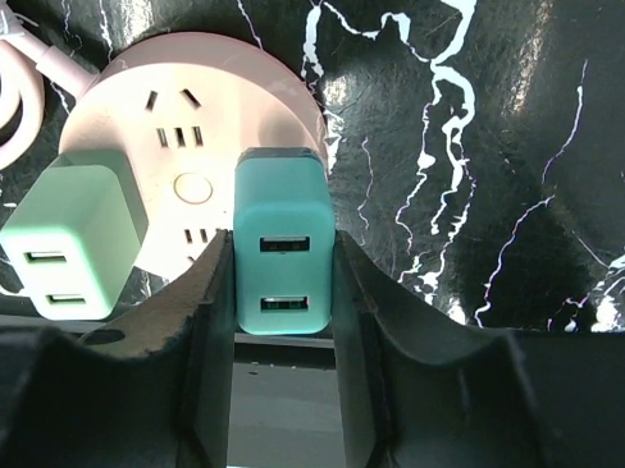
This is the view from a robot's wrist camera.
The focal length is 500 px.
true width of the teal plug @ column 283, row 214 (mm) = 25
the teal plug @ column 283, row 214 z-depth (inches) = 4.9
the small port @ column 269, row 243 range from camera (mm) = 128
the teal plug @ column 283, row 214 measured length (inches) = 2.1
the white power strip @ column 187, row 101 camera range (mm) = 166
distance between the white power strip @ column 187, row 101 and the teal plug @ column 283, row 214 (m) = 0.062
